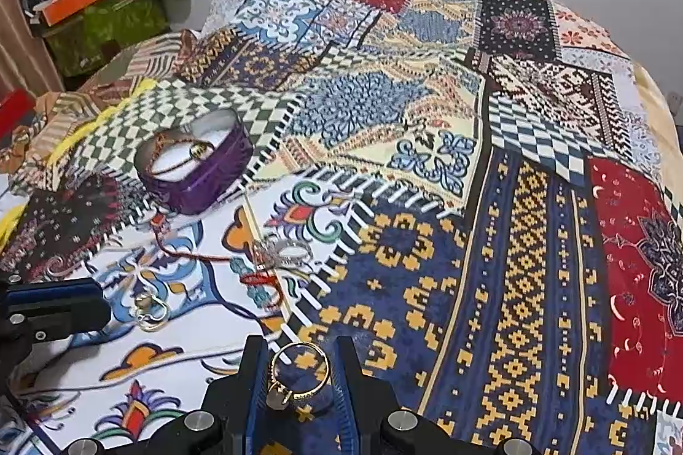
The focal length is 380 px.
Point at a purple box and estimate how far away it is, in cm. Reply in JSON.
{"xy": [207, 178], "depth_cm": 27.4}
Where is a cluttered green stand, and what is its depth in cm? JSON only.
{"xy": [102, 21], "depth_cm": 120.7}
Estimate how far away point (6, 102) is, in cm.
91.6
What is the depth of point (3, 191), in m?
0.660
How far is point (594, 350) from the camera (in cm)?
13.7
